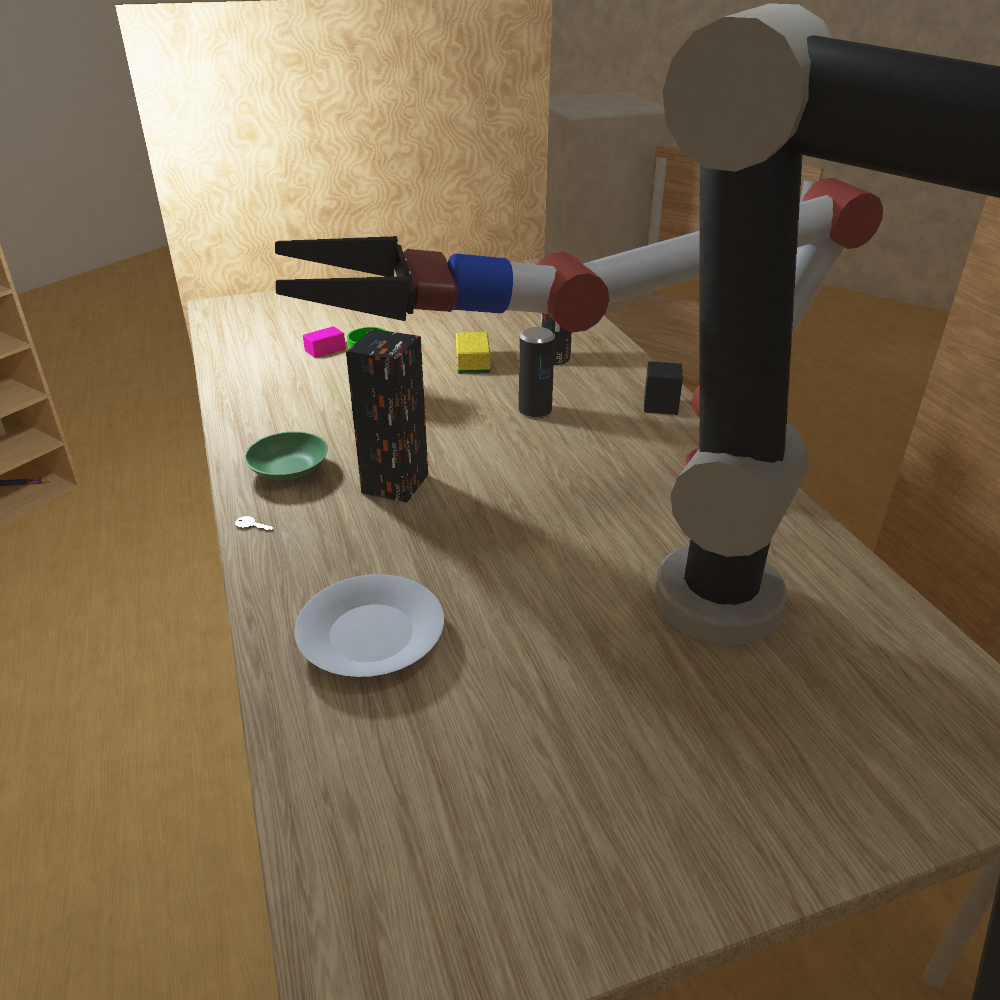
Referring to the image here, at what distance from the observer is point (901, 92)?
623mm

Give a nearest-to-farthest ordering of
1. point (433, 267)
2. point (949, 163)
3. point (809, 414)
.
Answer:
point (949, 163)
point (433, 267)
point (809, 414)

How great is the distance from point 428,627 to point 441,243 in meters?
1.15

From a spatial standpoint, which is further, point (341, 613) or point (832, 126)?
point (341, 613)

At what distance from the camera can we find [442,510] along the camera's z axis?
114.2 centimetres

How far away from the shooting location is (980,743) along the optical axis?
0.83 meters

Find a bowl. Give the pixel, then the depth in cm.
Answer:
(286,455), 124.7 cm

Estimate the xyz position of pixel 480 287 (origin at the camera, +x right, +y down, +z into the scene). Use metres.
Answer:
(-0.020, -0.216, 0.873)

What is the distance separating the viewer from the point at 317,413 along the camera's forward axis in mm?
1358

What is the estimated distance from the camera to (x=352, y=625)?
955 millimetres

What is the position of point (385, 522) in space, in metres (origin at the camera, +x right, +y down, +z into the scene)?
(-0.149, 0.029, 1.120)

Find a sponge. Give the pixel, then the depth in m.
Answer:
(472, 352), 1.452 m

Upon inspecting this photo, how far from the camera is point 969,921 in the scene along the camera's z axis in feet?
3.94

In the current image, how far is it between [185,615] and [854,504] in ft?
5.77

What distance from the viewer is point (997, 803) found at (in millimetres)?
772

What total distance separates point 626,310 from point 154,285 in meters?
2.33

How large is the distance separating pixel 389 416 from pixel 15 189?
125.90 inches

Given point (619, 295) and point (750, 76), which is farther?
point (619, 295)

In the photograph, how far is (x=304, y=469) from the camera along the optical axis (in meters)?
1.17
